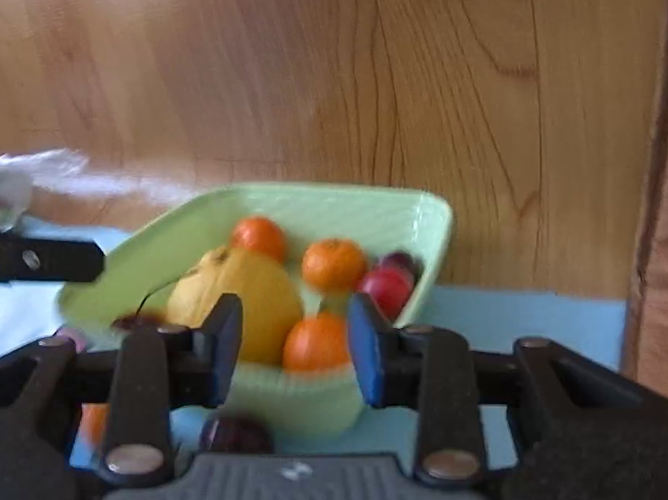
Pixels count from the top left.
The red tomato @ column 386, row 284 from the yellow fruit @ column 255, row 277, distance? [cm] about 6.8 centimeters
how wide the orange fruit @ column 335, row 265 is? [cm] about 3.6 centimeters
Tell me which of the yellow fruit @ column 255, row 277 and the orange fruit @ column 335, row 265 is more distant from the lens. the orange fruit
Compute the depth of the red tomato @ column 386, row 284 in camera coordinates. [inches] about 10.0 inches
